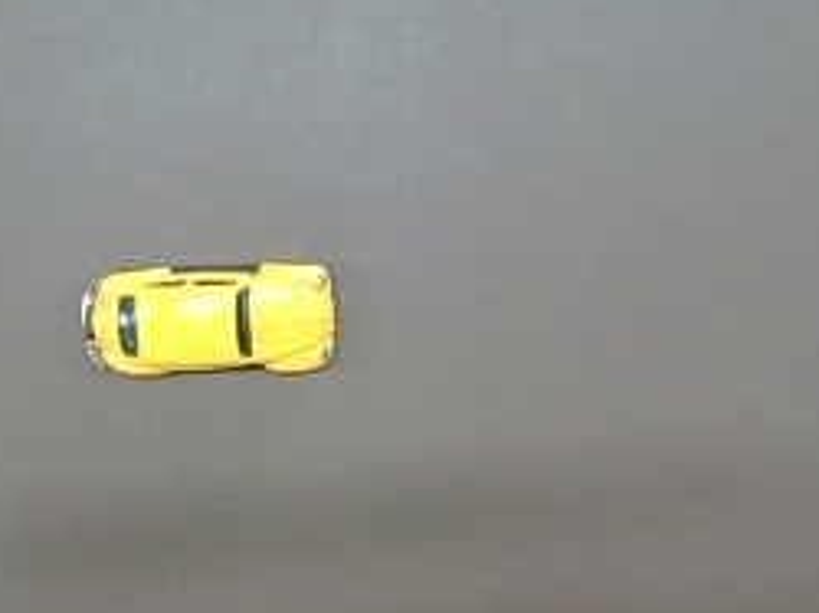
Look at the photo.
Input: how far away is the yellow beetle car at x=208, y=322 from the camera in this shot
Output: about 540 mm
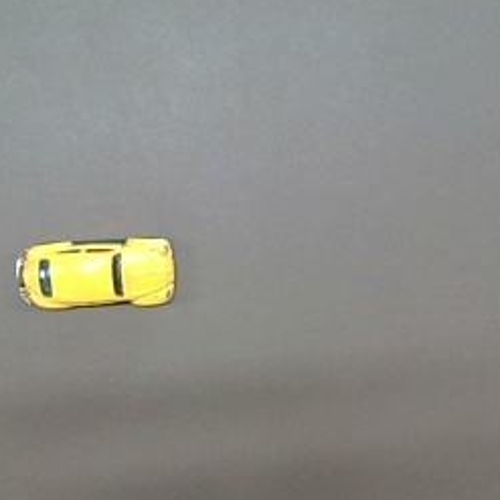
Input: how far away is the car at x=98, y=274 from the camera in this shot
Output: about 538 mm
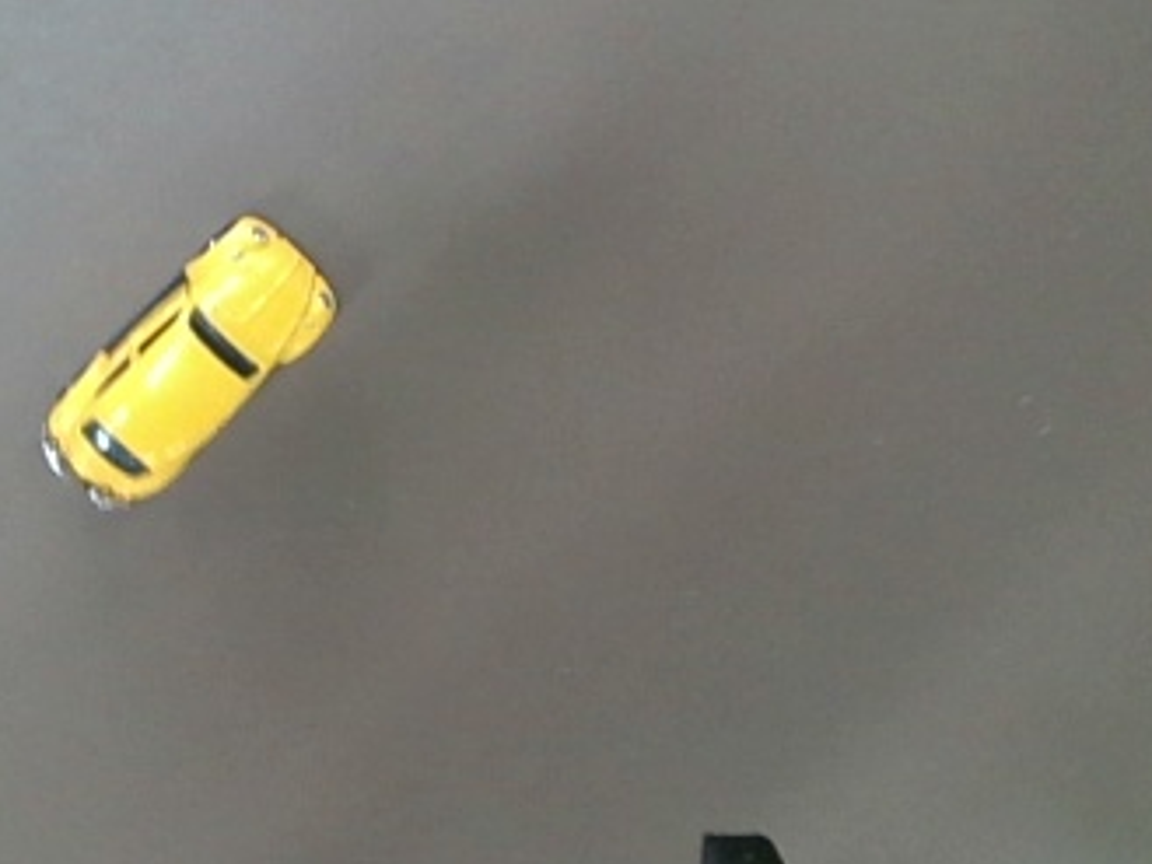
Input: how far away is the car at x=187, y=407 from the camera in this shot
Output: about 443 mm
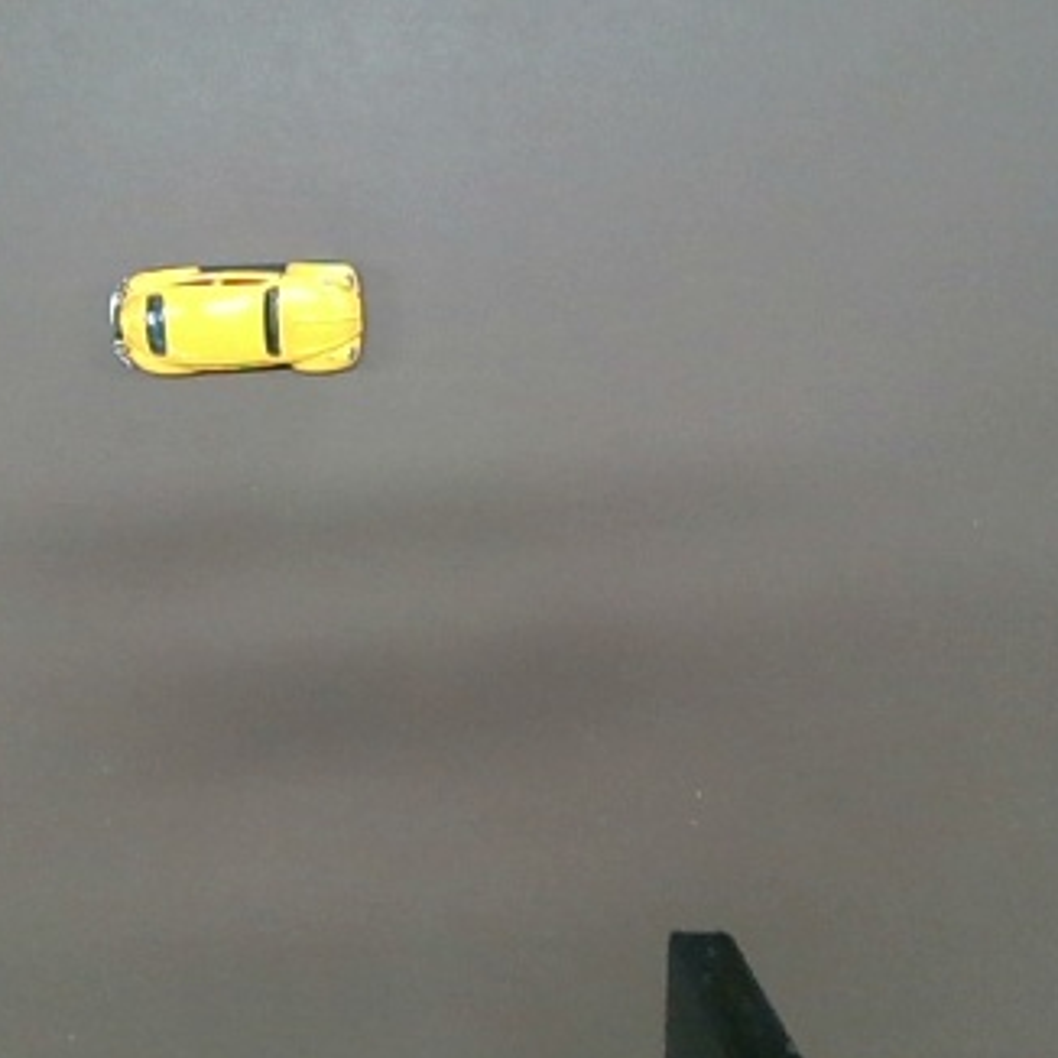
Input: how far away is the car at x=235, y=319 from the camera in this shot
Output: about 536 mm
